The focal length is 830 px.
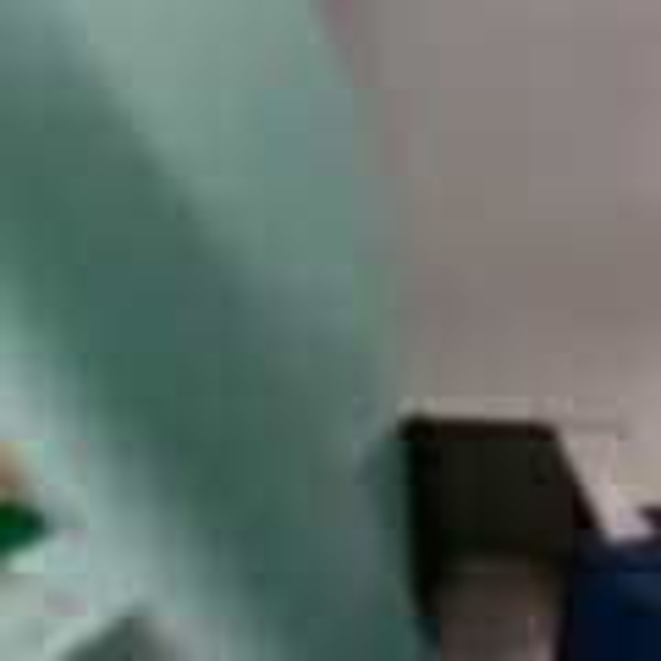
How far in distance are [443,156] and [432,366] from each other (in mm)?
35

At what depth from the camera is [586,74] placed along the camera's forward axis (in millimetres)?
128

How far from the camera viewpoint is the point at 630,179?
0.13 m

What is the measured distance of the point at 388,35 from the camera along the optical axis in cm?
13.1

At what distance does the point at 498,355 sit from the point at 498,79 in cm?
4.4

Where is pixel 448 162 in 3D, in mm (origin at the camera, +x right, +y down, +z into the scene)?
(15, -31, 134)

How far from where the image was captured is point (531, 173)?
133 millimetres

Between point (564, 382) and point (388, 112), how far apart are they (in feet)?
0.17

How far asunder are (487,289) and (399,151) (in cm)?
2.7

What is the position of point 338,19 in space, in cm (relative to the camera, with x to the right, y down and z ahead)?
(-0.3, -5.3, 13.2)

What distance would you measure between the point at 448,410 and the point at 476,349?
0.039 ft

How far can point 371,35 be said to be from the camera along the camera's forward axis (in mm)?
132

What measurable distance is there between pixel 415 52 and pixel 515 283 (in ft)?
0.13

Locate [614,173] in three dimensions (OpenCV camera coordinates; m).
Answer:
(0.040, -0.029, 0.131)

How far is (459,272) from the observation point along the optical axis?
13.9 centimetres

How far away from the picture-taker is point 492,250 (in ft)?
0.45

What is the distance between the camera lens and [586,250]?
0.444ft

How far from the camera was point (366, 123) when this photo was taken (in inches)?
5.30
